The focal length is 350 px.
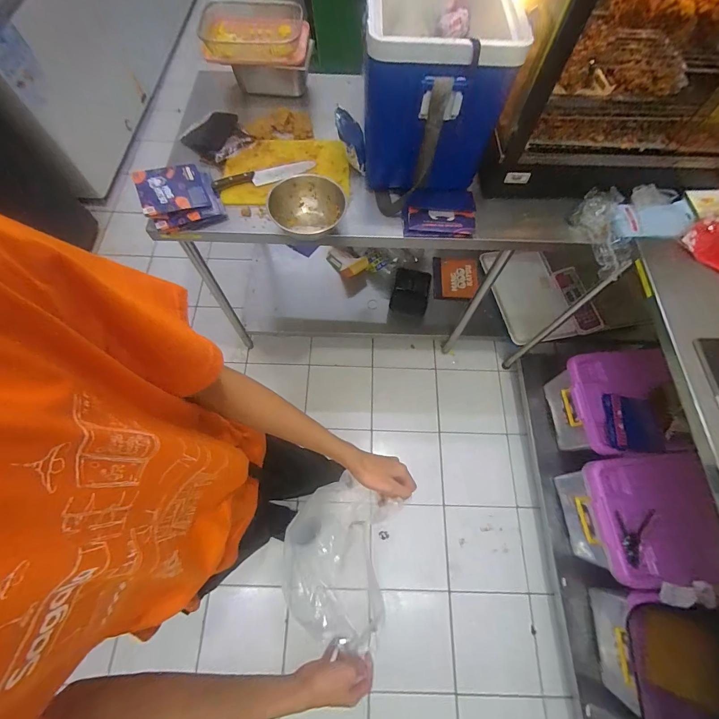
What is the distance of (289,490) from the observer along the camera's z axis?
2.789 feet

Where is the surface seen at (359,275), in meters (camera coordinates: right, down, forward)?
(-0.001, -0.392, 1.611)

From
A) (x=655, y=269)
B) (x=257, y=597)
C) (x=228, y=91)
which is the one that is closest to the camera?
(x=257, y=597)

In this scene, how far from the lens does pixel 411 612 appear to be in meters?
1.305

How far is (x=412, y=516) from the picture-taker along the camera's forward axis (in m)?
1.408

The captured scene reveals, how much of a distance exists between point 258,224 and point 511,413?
4.166ft

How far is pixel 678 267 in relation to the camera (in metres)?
0.882

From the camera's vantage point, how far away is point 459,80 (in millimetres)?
679

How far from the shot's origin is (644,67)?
2.603 feet

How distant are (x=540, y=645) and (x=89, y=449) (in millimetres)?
1635

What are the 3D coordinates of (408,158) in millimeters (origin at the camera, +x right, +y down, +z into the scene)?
(122, -505, 867)

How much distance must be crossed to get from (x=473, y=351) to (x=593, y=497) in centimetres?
70.1

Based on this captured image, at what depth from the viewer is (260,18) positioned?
3.383 feet

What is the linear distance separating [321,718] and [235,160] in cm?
185.7

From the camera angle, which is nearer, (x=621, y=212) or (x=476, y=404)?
(x=621, y=212)

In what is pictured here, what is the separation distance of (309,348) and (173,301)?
4.193 feet

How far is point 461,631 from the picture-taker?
4.179 feet

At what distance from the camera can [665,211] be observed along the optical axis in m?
0.897

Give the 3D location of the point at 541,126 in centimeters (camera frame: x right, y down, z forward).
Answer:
(44.9, -57.8, 85.4)

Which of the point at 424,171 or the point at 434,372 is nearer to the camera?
the point at 424,171

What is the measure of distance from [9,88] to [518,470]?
104.19 inches

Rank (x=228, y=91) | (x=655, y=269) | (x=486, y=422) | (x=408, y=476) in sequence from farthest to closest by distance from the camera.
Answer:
(x=486, y=422)
(x=228, y=91)
(x=655, y=269)
(x=408, y=476)

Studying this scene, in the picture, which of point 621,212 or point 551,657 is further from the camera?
point 551,657
